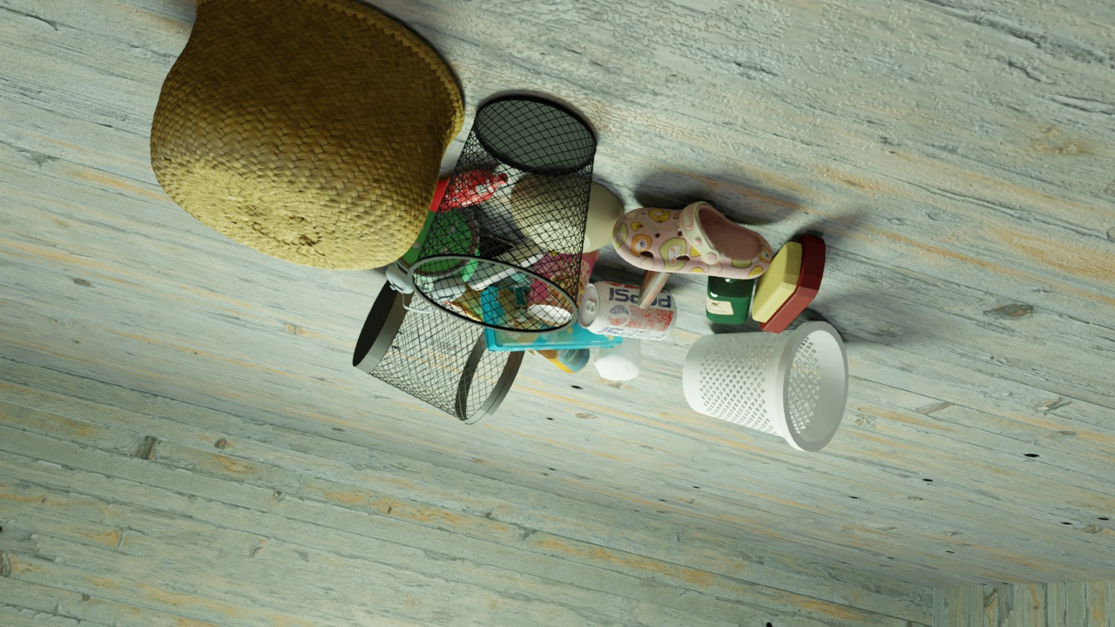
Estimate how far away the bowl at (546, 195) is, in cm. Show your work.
Opposite edges: (509, 203), (622, 213)
Actual size ~ 14.8 cm
Apparent size = sqrt((622 - 509)**2 + (213 - 203)**2) = 113 px
Focal length ~ 800 px
Distance = focal length * actual size / apparent size = 800 * 14.8 / 113 = 104.8 cm
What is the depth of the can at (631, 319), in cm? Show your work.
Opposite edges: (579, 306), (676, 318)
Actual size ~ 14.5 cm
Apparent size = sqrt((676 - 579)**2 + (318 - 306)**2) = 98 px
Distance = focal length * actual size / apparent size = 800 * 14.5 / 98 = 118.4 cm
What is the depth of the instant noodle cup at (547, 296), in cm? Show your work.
Opposite edges: (559, 254), (559, 326)
Actual size ~ 10.4 cm
Apparent size = 326 - 254 = 72 px
Distance = focal length * actual size / apparent size = 800 * 10.4 / 72 = 115.6 cm
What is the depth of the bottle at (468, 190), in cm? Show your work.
Opposite edges: (433, 197), (508, 178)
Actual size ~ 9.9 cm
Apparent size = sqrt((508 - 433)**2 + (197 - 178)**2) = 77 px
Distance = focal length * actual size / apparent size = 800 * 9.9 / 77 = 102.9 cm
